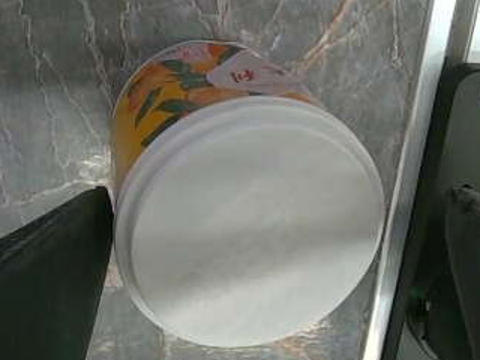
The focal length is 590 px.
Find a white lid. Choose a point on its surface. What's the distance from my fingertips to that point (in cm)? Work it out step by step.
Where the fingertips would meet: at (277, 210), depth ≈ 14.9 cm
White lid: at (249, 210), depth ≈ 13.3 cm
Forward = object depth − fingertip depth = 13.3 − 14.9 = -1.6 cm
Right of the fingertips ≈ -0.6 cm
Down from the fingertips ≈ -0.2 cm
Straight-line distance = √(forward² + right² + down²) = √((-1.6)² + (-0.6)² + (-0.2)²) = 1.7 cm
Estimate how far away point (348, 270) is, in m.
0.15
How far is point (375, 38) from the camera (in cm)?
20.7
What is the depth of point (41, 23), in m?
0.17
